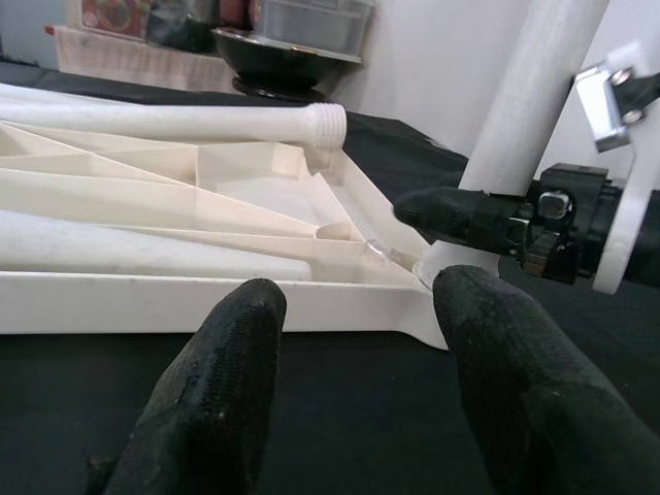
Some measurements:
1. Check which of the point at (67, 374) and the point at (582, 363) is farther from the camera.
The point at (67, 374)
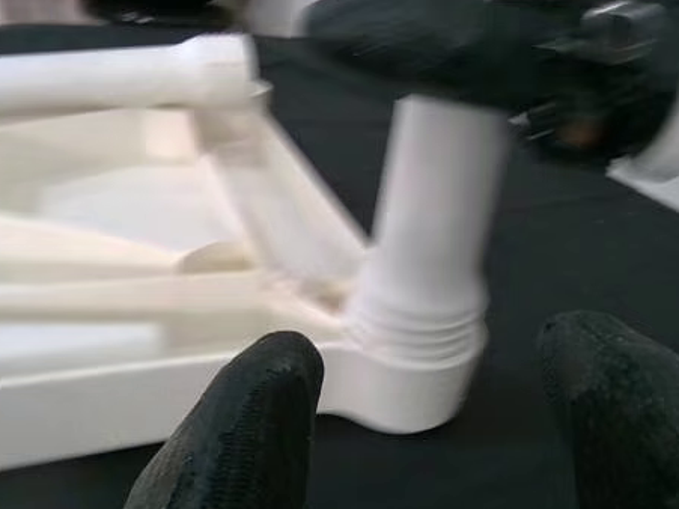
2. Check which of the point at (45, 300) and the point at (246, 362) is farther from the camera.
The point at (45, 300)
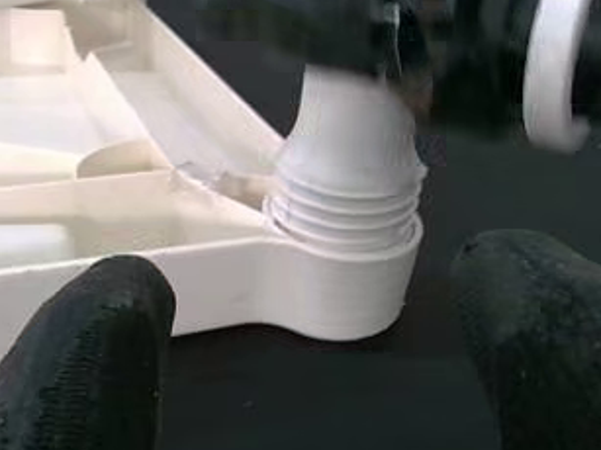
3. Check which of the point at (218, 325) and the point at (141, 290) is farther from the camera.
The point at (218, 325)
